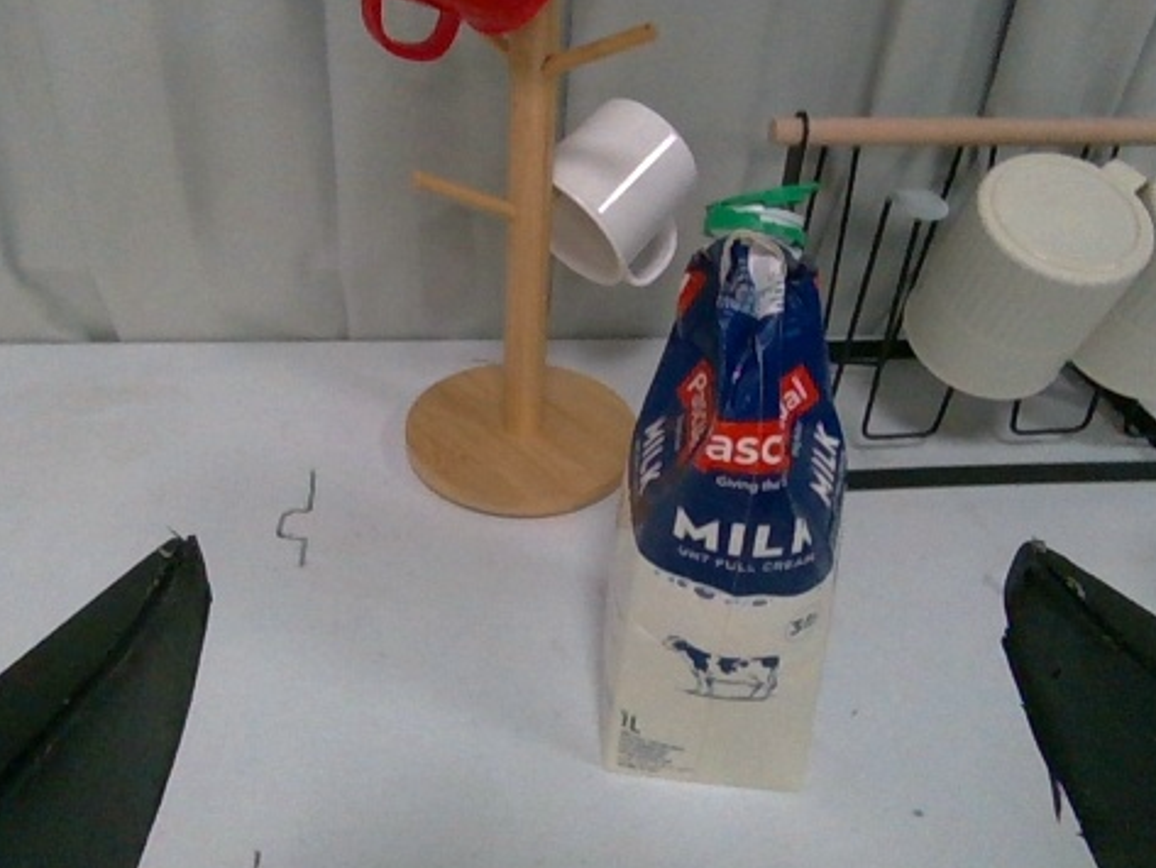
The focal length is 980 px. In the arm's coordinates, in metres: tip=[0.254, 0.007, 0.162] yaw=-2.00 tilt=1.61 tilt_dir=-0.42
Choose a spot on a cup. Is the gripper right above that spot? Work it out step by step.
Cup: pixel (626, 169)
Where the gripper would land: below the image
Gap right in the image ≈ 0.056 m
Gap up in the image ≈ 0.375 m
Image right, in the arm's axes = (cos(yaw), sin(yaw)) = (cos(-2.00), sin(-2.00)) = (-0.416, -0.909)
Image up, in the arm's axes = (-sin(yaw), cos(yaw)) = (0.909, -0.416)
Move = gap right × image right + gap up × image up = 0.056 × (-0.416, -0.909) + 0.375 × (0.909, -0.416) = (0.318, -0.207) m
Target = tip + move = (0.254, 0.007) + (0.318, -0.207) = (0.572, -0.200) m
Length of the move = √(0.318² + (-0.207)²) = 0.379 m
Lined up (within 0.02 m)? 0.379 ≥ 0.02, so no
